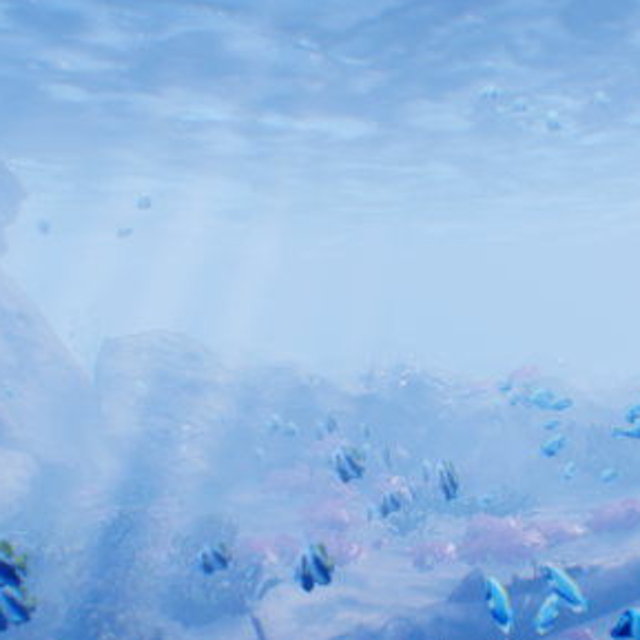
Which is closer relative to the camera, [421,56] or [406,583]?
[406,583]

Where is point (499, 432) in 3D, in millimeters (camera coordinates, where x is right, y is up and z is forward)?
(6364, -4041, 23969)

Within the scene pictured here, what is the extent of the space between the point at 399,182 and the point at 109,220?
2170cm

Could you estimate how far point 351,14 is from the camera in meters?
17.5

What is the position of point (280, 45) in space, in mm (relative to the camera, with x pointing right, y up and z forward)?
(-815, 6718, 19416)

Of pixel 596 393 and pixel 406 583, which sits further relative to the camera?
pixel 596 393

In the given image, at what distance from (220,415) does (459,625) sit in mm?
12918

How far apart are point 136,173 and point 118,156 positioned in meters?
3.75

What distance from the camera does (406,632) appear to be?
11593 mm

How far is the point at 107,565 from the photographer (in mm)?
15372

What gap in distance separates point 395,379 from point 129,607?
13.6 meters

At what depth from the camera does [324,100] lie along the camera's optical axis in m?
24.2

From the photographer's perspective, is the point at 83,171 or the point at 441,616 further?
the point at 83,171

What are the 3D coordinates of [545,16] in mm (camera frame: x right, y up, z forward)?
(5484, 7055, 17470)

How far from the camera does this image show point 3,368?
78.2ft

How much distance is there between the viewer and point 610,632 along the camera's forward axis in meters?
4.10

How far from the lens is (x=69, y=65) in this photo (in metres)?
20.9

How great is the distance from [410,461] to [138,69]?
47.9ft

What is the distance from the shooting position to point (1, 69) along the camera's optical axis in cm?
2128

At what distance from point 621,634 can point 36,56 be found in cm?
2029

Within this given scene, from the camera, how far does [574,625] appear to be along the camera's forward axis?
10784 millimetres

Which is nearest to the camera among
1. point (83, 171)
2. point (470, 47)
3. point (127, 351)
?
point (470, 47)

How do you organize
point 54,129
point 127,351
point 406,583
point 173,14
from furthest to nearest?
point 54,129 > point 127,351 > point 173,14 > point 406,583
